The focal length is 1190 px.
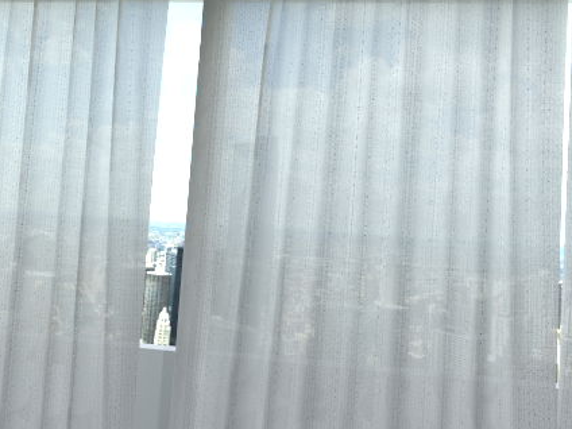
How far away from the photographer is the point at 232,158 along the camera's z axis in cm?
376

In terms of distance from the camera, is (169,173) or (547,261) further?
(169,173)

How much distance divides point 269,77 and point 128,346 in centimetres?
98

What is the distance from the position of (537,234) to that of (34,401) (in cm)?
172

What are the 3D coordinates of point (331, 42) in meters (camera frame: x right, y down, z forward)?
(0.14, -0.54, 3.75)

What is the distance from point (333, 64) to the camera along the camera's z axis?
367 cm

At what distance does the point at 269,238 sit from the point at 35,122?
91 centimetres

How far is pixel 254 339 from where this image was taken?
3696mm

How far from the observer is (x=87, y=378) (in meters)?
3.89

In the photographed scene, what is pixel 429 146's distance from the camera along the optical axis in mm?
3640

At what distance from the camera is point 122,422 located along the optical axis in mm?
3847

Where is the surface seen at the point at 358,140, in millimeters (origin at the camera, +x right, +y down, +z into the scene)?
(223, -229, 3701)

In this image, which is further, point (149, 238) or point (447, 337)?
point (149, 238)

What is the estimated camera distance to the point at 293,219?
3.70 m

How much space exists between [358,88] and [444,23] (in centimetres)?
33

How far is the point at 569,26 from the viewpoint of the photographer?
3.75 metres

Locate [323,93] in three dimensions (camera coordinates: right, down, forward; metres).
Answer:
(0.12, -0.38, 3.75)

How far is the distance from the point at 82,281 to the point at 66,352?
26 cm

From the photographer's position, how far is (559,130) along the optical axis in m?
3.52

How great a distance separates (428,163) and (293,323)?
0.64 metres

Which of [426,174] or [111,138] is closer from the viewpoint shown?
[426,174]
